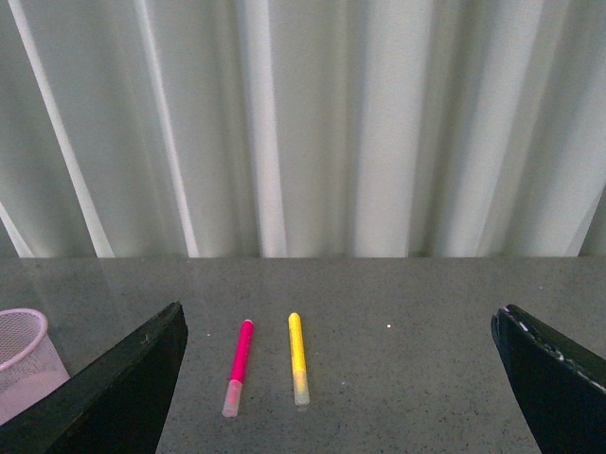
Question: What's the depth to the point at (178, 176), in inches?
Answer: 22.6 in.

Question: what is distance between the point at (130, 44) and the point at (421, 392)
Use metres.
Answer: 0.588 m.

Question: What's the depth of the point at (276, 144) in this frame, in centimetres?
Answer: 54.6 cm.

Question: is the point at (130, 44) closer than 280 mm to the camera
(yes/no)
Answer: No.

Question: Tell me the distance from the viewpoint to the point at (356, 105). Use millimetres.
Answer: 551 mm.

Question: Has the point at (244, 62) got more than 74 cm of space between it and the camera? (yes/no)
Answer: No.

